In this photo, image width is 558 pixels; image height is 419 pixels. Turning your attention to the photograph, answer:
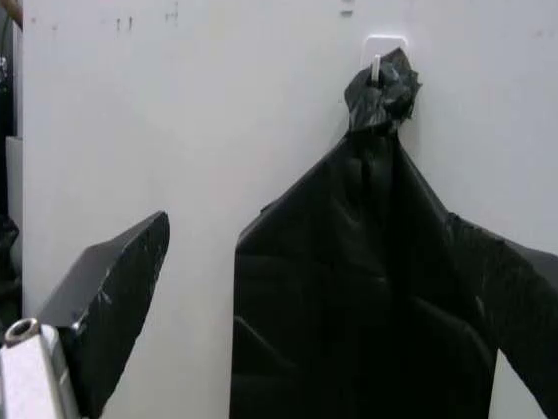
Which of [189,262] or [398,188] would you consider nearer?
[398,188]

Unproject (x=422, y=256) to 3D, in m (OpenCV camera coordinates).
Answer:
(0.147, 0.036, 0.331)

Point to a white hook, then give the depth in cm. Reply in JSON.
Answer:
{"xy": [376, 51], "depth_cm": 38.6}

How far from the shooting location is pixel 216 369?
1.645ft

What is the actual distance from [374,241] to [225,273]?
23.1 centimetres

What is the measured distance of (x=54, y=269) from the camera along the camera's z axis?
679 millimetres

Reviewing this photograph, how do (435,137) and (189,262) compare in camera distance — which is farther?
(189,262)

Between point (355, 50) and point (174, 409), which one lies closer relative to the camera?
point (355, 50)

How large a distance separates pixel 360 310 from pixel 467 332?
106 mm

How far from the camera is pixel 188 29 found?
504mm

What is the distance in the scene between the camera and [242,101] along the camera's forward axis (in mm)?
468

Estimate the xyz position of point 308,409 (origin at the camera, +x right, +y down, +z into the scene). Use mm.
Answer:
(37, 189, 401)

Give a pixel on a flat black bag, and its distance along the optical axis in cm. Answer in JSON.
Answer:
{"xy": [382, 315], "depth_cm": 35.6}

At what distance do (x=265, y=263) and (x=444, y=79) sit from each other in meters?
0.258

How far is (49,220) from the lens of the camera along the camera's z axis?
2.230ft

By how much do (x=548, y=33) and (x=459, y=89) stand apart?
82 mm

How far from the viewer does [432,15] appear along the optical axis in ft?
1.185

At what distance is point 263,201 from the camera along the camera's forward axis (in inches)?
18.05

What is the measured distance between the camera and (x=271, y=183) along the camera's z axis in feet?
1.483
